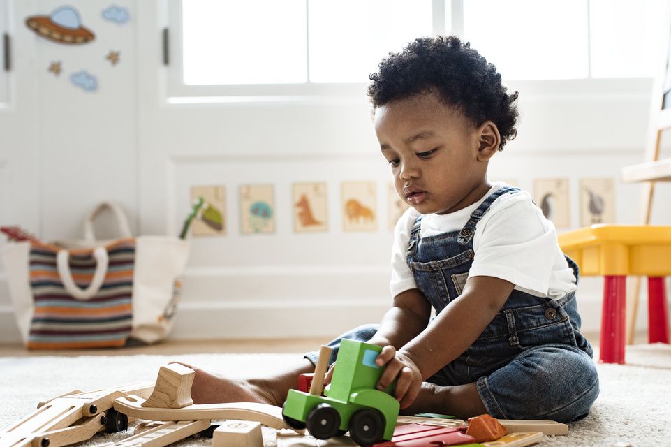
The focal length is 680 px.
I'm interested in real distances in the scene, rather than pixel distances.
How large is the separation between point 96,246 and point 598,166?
1318 millimetres

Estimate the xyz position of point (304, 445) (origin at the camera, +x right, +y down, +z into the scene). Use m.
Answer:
(-0.03, 0.19, 0.58)

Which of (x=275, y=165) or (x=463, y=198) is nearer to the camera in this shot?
(x=463, y=198)

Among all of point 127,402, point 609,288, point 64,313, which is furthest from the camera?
point 64,313

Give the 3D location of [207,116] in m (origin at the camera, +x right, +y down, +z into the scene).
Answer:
(-0.34, -0.28, 1.82)

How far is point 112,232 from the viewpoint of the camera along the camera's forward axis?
1.81m

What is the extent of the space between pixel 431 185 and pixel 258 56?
1.21 metres

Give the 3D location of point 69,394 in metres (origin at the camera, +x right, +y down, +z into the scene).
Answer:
(-0.29, 0.19, 0.74)

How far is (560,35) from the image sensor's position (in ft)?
6.16

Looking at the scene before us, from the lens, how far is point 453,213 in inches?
33.7

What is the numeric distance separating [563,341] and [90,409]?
21.0 inches

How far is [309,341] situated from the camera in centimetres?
167

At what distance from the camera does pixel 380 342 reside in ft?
2.61

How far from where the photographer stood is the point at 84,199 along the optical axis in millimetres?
1821

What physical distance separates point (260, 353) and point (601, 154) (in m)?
1.05

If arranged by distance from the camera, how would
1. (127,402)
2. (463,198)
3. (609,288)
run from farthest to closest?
(609,288) > (463,198) > (127,402)

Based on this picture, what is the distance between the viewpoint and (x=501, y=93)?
0.86m

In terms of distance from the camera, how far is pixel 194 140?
1.82 meters

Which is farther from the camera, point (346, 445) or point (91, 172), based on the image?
point (91, 172)

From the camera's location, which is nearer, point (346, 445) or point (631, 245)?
point (346, 445)

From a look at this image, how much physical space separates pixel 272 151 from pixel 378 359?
4.21 ft

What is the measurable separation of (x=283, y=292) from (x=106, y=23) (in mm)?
859

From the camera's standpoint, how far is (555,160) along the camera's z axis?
182 cm
